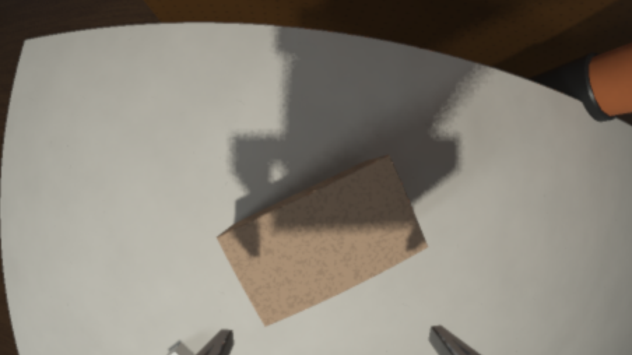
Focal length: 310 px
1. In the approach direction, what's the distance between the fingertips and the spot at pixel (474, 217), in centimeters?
Looks like 14.7 centimeters.
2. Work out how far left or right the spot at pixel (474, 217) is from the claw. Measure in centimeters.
Maybe 14.4 centimeters to the right.
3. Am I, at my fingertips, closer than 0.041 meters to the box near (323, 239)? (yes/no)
no
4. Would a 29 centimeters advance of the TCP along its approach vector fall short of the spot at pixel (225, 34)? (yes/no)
no
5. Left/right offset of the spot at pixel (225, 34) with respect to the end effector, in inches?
That's 3.3 inches to the left.
